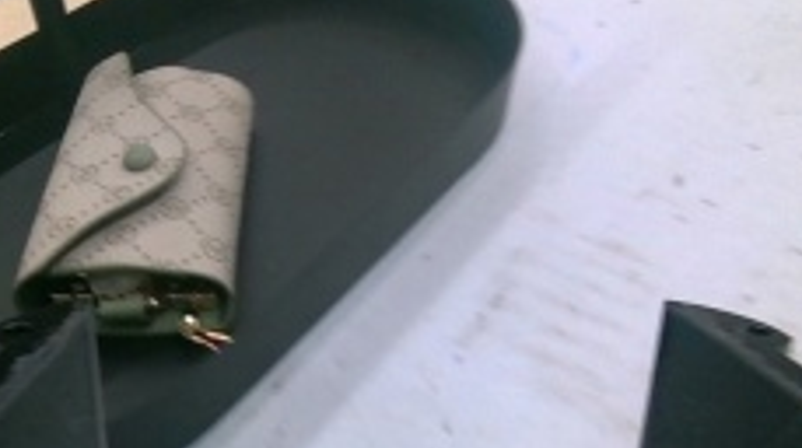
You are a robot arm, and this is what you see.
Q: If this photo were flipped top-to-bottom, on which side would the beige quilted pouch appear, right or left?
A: Left
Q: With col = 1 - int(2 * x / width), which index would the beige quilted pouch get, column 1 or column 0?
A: Column 1
